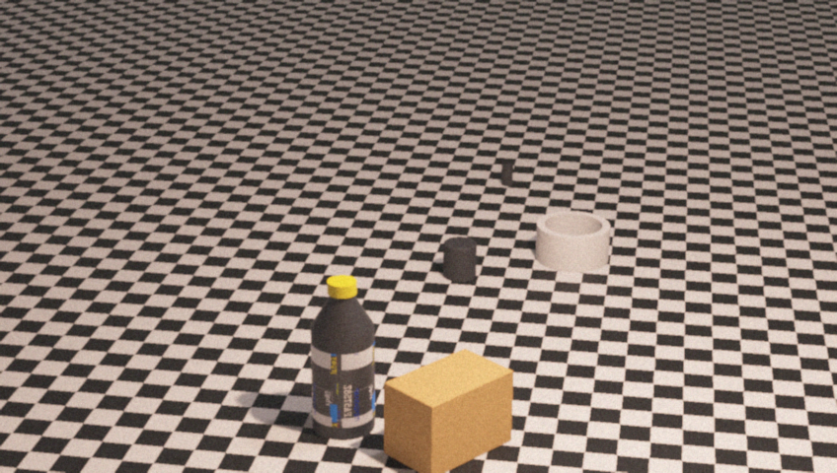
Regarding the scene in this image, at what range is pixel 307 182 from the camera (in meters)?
2.331

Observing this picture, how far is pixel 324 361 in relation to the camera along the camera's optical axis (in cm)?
159.3

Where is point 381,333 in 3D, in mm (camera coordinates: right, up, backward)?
(-44, -115, -1857)

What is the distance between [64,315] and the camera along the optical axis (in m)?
1.896

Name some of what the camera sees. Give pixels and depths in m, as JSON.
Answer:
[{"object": "cylinder", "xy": [459, 259], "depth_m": 1.985}]

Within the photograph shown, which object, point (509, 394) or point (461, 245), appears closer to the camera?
point (509, 394)

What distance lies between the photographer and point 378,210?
2228 millimetres

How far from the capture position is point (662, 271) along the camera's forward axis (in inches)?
80.09

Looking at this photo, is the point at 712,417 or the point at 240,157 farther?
the point at 240,157

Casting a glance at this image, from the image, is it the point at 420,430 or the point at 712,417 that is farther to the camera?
the point at 712,417

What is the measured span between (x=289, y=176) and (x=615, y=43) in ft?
3.163

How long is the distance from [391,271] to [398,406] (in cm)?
48.4

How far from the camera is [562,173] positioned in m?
2.375

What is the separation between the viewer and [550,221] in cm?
208.0

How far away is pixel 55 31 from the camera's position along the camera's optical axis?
312.5 cm

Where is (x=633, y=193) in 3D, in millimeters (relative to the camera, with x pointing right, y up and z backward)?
(316, 63, -2299)

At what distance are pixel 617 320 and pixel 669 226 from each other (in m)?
0.328

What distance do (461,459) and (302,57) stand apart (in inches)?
59.73
